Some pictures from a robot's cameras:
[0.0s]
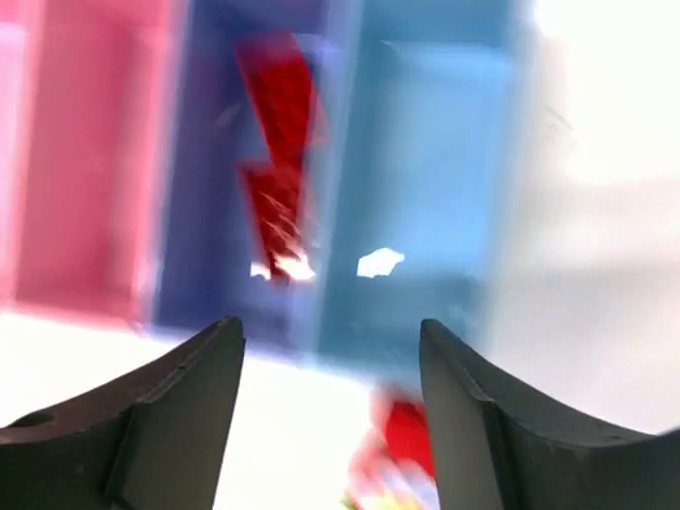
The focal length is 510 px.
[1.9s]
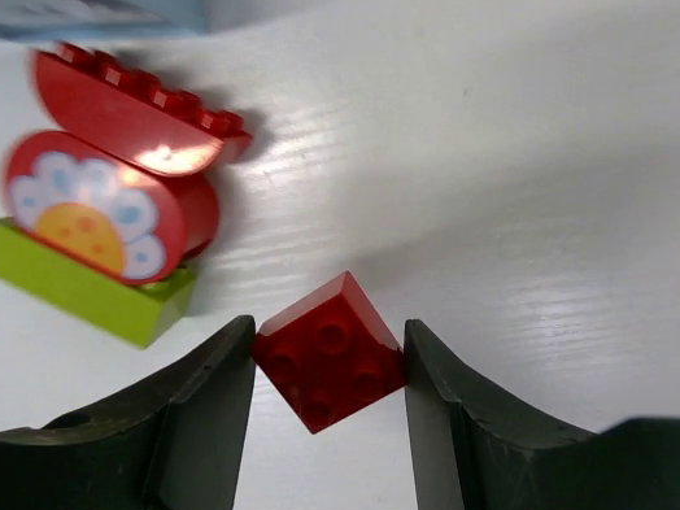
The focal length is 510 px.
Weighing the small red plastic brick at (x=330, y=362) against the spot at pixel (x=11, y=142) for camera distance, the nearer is the small red plastic brick at (x=330, y=362).
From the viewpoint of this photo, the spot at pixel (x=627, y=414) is 0.188m away.
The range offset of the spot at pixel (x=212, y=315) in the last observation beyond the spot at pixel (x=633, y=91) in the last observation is 0.038m.
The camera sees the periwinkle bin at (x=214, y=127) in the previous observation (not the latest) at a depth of 0.285m.
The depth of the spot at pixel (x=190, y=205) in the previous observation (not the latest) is 0.270m.
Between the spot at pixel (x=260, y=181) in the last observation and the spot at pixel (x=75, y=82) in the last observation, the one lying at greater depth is the spot at pixel (x=260, y=181) in the last observation.
